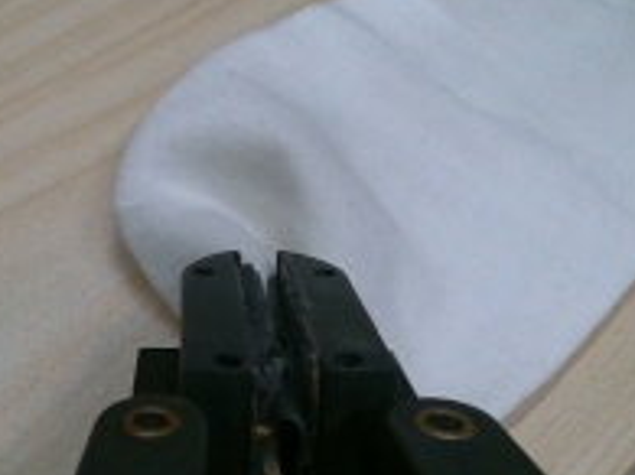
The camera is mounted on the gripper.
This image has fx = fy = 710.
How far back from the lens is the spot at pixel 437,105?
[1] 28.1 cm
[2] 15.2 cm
2
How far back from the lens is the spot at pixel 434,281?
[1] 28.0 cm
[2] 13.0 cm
2
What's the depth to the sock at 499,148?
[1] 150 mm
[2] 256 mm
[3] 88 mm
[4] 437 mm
1
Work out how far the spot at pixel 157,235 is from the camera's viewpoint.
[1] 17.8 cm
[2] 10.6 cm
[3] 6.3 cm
2
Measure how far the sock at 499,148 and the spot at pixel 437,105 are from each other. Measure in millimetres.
15 mm
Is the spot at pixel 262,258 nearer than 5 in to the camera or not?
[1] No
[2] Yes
2
